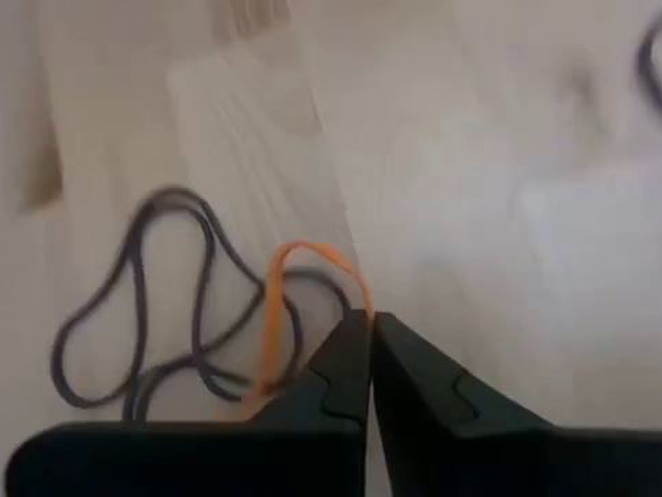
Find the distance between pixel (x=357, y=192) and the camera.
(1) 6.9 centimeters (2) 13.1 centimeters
(2) 13.1 centimeters
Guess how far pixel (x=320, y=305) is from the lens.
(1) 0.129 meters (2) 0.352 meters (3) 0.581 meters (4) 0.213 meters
(1) 0.129 meters
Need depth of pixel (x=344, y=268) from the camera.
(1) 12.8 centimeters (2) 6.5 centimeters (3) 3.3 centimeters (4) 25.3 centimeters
(1) 12.8 centimeters
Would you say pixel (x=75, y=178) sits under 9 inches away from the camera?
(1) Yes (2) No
(1) Yes
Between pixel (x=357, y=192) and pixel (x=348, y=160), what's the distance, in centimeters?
1.0 centimeters.
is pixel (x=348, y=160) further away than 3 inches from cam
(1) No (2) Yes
(2) Yes
